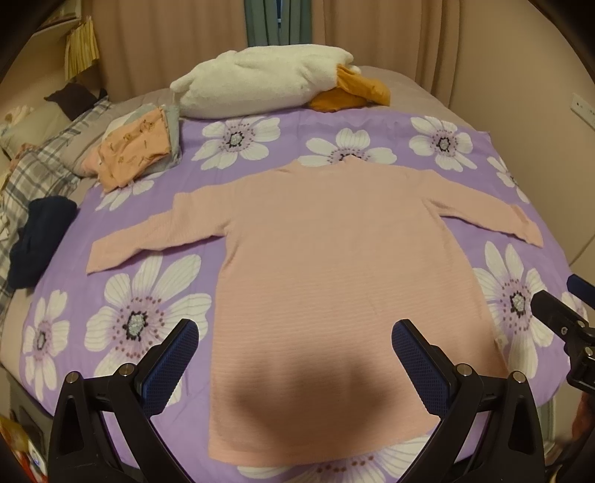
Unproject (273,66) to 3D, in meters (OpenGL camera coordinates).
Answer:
(-0.057, 0.472, -0.428)

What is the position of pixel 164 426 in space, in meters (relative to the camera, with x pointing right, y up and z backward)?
(-0.157, -0.204, -0.180)

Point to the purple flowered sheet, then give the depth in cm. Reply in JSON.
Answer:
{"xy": [148, 297], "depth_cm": 29.1}

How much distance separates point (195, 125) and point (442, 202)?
675 mm

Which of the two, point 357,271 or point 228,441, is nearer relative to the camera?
point 228,441

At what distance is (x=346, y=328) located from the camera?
25.5cm

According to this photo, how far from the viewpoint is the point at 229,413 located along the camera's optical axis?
0.196 m

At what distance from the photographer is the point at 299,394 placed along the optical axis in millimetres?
211

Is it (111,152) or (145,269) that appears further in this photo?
(111,152)

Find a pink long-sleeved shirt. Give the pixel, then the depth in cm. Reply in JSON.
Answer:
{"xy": [335, 267], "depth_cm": 30.5}

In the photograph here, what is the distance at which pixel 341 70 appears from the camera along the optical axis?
0.421m

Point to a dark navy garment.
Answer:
[41, 238]

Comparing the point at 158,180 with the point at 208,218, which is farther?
the point at 158,180

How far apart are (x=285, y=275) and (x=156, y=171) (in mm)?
503

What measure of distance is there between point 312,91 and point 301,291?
52.1cm

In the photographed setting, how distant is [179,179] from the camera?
481 mm

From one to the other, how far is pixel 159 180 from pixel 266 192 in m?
0.321

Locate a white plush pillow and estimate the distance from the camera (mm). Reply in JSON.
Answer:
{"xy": [259, 83], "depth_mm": 450}

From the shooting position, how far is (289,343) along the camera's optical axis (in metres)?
0.247

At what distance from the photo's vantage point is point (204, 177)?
1.547 ft

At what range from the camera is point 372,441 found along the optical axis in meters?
0.172
